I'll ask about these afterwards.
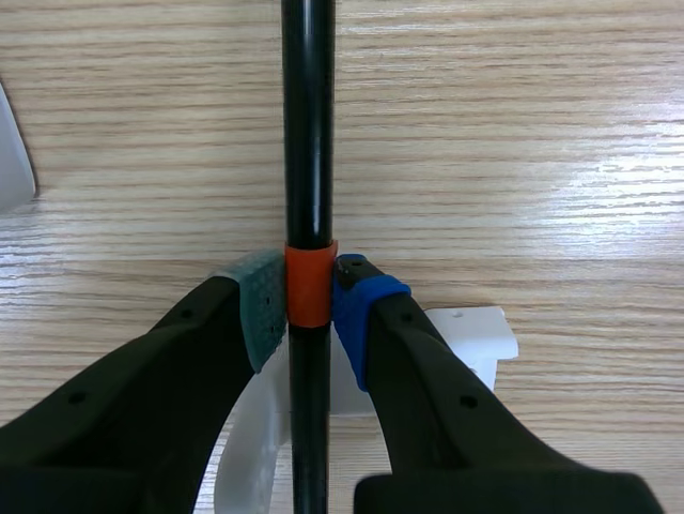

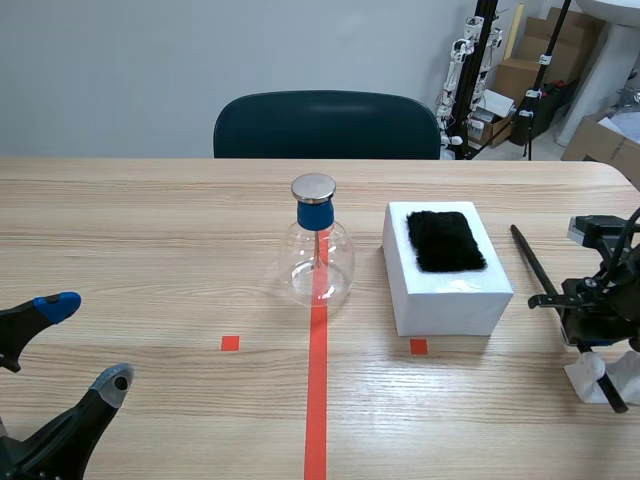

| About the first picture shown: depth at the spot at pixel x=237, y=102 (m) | 0.116 |
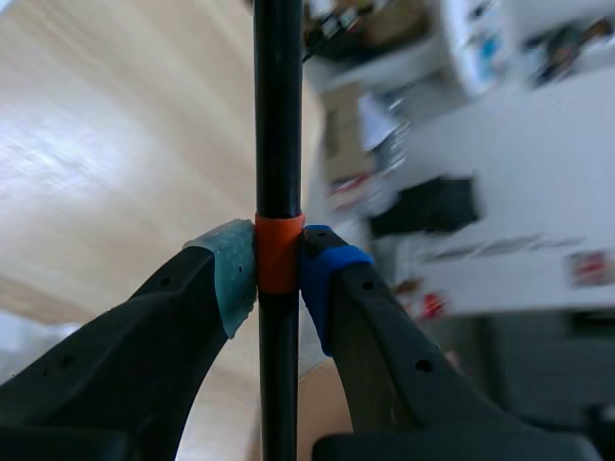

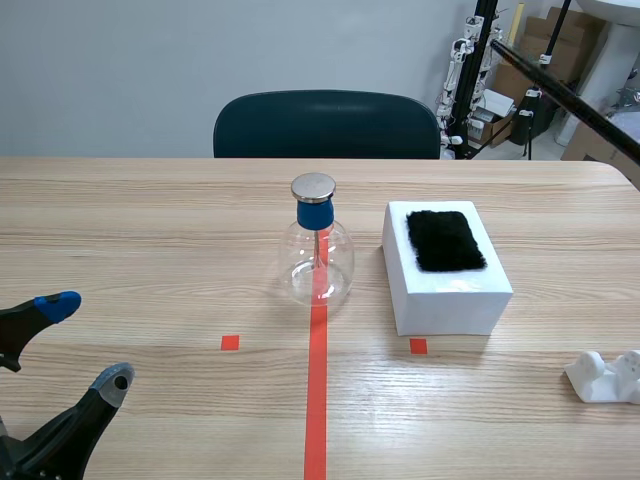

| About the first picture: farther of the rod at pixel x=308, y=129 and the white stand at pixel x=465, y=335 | white stand |
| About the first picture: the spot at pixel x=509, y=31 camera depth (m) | 0.109 |
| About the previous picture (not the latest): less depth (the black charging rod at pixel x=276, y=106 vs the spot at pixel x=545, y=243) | black charging rod at pixel x=276, y=106 |
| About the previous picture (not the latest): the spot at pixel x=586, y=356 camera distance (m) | 3.862 |
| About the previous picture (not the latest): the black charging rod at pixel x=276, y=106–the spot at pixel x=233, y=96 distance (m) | 0.364 |
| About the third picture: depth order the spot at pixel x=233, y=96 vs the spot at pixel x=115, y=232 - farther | spot at pixel x=233, y=96 |
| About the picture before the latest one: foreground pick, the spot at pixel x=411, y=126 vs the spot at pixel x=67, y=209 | spot at pixel x=67, y=209 |
